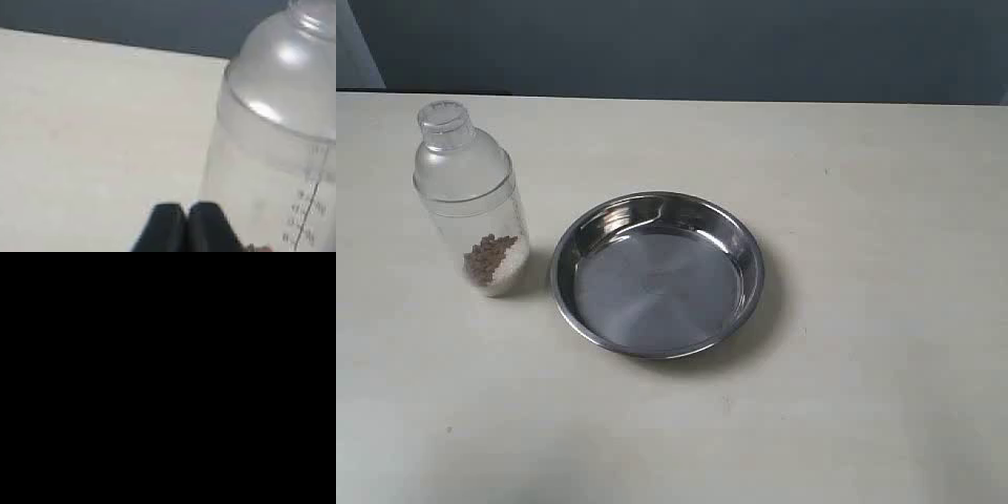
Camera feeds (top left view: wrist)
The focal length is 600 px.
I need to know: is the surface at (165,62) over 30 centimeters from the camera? Yes
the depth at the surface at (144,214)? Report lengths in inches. Close to 17.7 inches.
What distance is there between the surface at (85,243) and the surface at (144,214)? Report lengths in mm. Looks like 54 millimeters.
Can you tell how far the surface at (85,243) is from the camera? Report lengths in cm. That's 41.4 centimeters.
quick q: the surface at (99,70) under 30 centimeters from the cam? No
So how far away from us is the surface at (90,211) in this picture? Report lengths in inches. The surface at (90,211) sits about 17.4 inches away.
